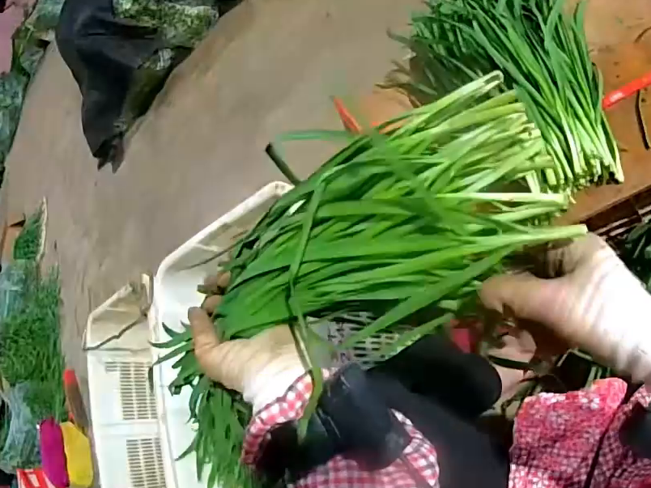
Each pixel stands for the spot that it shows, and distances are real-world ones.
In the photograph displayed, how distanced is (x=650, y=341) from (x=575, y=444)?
0.244 meters

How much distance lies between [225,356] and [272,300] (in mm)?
55

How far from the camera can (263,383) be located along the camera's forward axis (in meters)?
0.341

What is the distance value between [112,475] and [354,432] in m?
1.164

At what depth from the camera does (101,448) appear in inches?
45.80

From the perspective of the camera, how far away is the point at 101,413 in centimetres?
119.8

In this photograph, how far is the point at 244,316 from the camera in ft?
1.213

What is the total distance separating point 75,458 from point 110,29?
1.786m

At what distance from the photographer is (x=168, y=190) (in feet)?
5.961

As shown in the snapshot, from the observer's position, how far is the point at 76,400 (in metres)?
2.067

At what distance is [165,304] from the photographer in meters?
0.970

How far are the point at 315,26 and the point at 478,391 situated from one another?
1.161m

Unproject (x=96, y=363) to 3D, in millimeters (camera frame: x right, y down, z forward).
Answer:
(-642, 300, 1242)

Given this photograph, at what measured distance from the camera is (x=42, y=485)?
70.96 inches

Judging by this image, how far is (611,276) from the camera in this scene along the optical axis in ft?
0.855

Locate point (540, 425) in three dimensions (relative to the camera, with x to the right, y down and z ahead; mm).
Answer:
(222, 189, 460)

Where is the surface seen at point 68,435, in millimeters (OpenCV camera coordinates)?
(-1207, 796, 1923)
